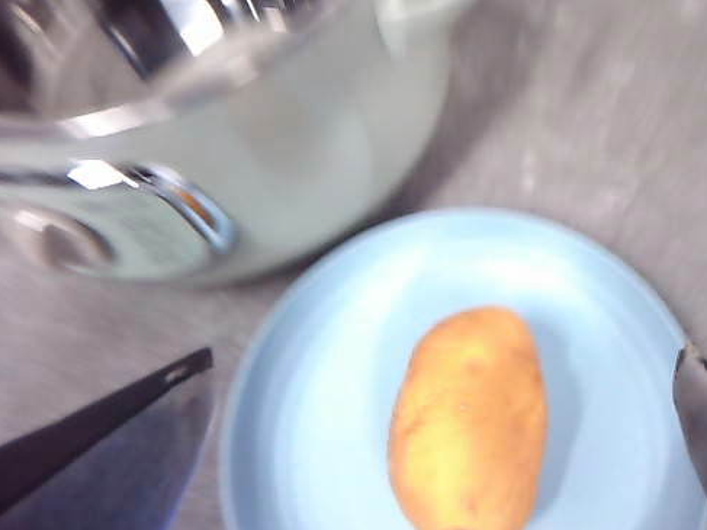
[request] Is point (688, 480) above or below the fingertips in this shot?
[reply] below
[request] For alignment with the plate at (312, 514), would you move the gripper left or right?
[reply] left
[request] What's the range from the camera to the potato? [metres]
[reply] 0.231m
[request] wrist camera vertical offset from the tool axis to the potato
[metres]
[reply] 0.076m down
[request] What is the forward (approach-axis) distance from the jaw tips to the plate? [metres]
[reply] 0.101m
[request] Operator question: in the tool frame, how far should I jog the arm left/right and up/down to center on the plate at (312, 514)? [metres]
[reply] 0.057m to the left; 0.136m down
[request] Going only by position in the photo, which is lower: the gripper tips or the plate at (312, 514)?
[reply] the plate at (312, 514)
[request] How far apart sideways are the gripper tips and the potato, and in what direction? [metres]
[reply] 0.007m to the right
